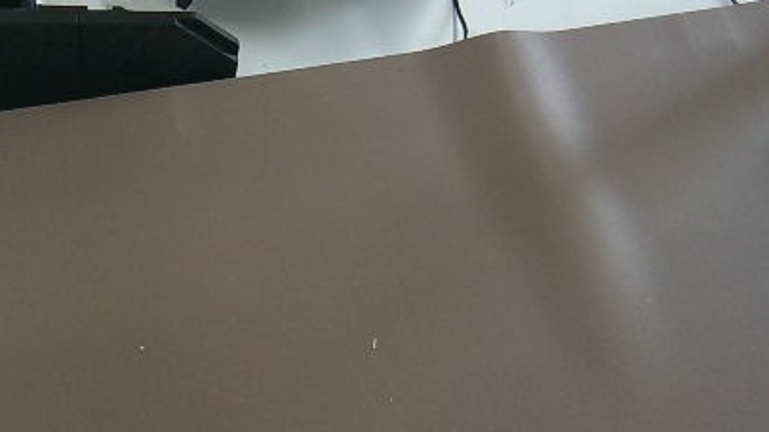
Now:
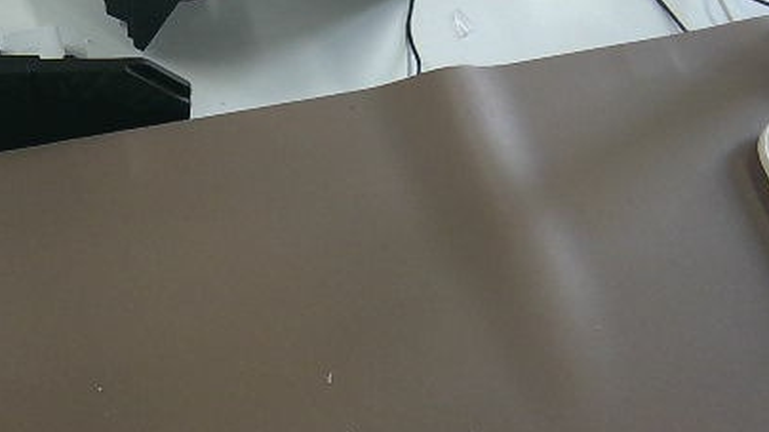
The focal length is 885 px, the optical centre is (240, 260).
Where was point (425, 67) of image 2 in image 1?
[472, 33]
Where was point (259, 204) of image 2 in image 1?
[305, 166]
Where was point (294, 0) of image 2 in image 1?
out of view
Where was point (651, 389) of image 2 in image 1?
[701, 364]
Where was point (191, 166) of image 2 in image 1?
[236, 125]
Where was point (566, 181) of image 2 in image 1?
[618, 152]
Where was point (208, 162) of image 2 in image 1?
[254, 122]
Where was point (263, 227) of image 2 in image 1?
[309, 189]
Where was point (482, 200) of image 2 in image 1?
[532, 168]
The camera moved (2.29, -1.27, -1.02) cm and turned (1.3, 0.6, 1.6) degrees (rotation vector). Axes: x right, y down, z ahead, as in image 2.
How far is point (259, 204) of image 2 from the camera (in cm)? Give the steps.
In image 1: (305, 166)
Lens distortion: small
Without the rotation = (305, 166) rotated by (-1.3, -0.6, -1.6) degrees = (293, 185)
Parallax in x = 293 - 259 = 34 px
Pixels from centre = 293 - 240 = 53 px
Depth = (focal length * move right - pixels from centre * move ahead) / parallax = (885 * 2.29 - 53 * (-1.02)) / 34 = (2026.65 - (-54.06)) / 34 = 2080.71 / 34 = 61.2 cm
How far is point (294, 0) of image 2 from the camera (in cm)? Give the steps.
In image 1: out of view, so can't triangulate
Depth ~ 80.4 cm
